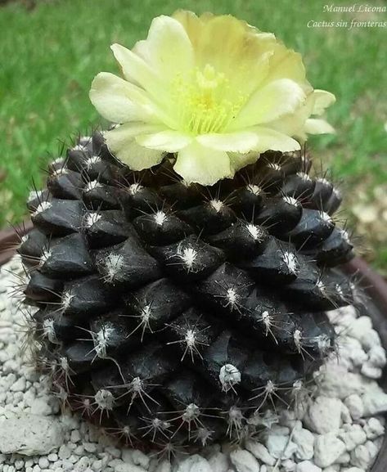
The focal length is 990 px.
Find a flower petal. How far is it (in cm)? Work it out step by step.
Pixel: (270, 103)
Opposite edges: (231, 125), (300, 87)
Apparent size = sqrt((300 - 231)^2 + (125 - 87)^2) = 79 px
Actual size ≈ 1.5 cm
Depth = focal length * actual size / apparent size = 990 * 1.5 / 79 = 18.8 cm
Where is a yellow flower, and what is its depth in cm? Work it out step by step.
Pixel: (206, 97)
Opposite edges: (90, 97), (332, 96)
Apparent size = sqrt((332 - 90)^2 + (97 - 96)^2) = 242 px
Actual size ≈ 4.9 cm
Depth = focal length * actual size / apparent size = 990 * 4.9 / 242 = 20.0 cm
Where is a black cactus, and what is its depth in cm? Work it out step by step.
Pixel: (181, 292)
Opposite edges: (26, 299), (350, 282)
Apparent size = sqrt((350 - 26)^2 + (299 - 282)^2) = 324 px
Actual size ≈ 6.6 cm
Depth = focal length * actual size / apparent size = 990 * 6.6 / 324 = 20.2 cm
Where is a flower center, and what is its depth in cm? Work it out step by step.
Pixel: (206, 101)
Opposite edges: (189, 74), (223, 129)
Apparent size = sqrt((223 - 189)^2 + (129 - 74)^2) = 65 px
Actual size ≈ 1.3 cm
Depth = focal length * actual size / apparent size = 990 * 1.3 / 65 = 19.8 cm
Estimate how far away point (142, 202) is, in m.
0.197
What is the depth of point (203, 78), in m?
0.200
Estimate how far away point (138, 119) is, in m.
0.193
